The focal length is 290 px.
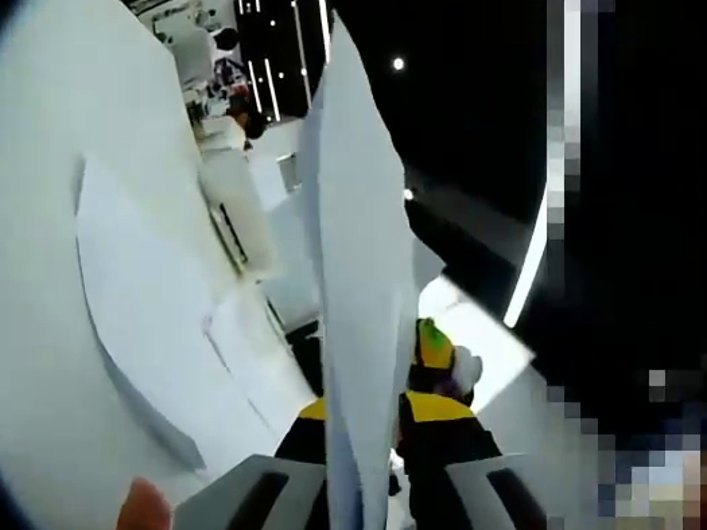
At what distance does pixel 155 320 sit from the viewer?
17.4 cm

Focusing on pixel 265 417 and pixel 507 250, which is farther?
pixel 507 250

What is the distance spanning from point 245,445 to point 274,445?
90 mm

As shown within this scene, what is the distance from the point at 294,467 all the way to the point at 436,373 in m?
0.187

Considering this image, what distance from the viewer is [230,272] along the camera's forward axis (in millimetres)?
687

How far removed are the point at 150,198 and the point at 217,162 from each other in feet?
1.783

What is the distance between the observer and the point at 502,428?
6.129 feet

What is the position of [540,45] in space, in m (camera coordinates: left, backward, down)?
(-1.298, -1.233, -1.604)

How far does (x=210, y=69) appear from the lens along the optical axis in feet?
4.997

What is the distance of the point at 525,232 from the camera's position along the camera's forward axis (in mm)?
2229

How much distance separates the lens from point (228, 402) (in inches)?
9.23

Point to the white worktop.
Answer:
(19, 260)

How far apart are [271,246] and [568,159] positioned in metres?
2.087

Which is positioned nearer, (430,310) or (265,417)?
(265,417)

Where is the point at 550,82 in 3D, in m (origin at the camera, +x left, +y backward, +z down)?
(-1.382, -1.360, -1.332)

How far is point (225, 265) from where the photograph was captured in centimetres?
64.5

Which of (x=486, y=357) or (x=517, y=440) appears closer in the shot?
(x=517, y=440)

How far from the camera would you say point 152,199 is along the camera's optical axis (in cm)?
26.0
